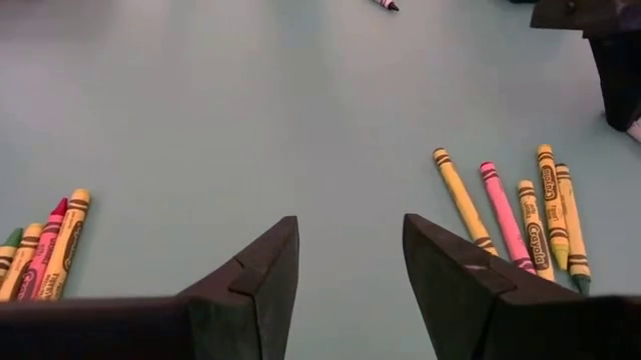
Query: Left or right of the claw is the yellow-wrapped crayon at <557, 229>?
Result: right
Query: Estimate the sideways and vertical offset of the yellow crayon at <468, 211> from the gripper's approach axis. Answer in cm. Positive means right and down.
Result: [+7.8, +3.0]
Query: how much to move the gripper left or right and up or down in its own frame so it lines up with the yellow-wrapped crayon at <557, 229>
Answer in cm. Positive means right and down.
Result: [+12.8, +3.8]
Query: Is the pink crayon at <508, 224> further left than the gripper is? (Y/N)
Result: N
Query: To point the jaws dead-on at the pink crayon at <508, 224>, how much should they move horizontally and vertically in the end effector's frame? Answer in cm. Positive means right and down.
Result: [+10.0, +3.6]
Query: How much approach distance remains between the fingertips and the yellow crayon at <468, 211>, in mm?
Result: 77
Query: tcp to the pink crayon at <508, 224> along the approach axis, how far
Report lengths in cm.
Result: 7.1
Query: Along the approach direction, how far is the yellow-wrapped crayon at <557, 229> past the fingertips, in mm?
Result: 69
